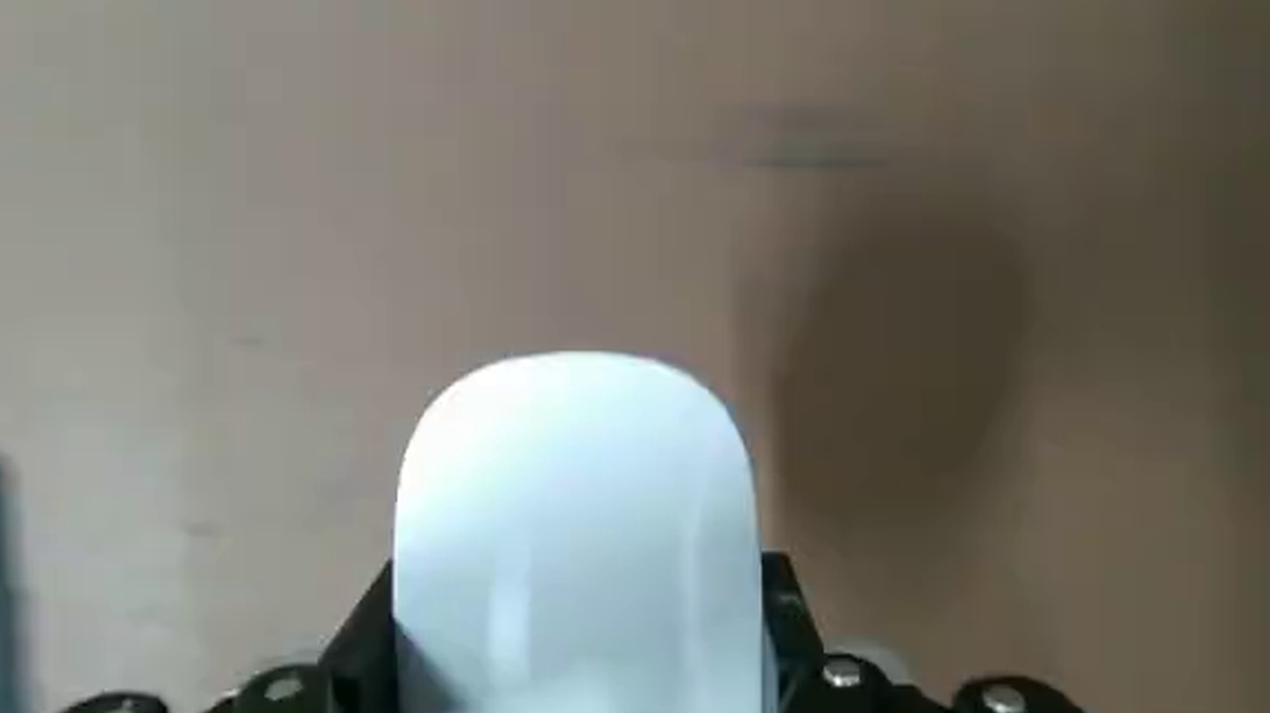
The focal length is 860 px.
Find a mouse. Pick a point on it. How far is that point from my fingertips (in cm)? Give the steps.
Where the fingertips would meet: at (593, 585), depth ≈ 15.6 cm
Mouse: at (576, 567), depth ≈ 13.3 cm
Ahead = object depth − fingertip depth = 13.3 − 15.6 = -2.3 cm
Right of the fingertips ≈ -0.1 cm
Down from the fingertips ≈ -1.1 cm
Distance = √(ahead² + right² + down²) = √((-2.3)² + (-0.1)² + (-1.1)²) = 2.6 cm
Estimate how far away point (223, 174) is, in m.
0.25
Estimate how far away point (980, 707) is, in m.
0.10
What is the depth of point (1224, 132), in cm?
23.5
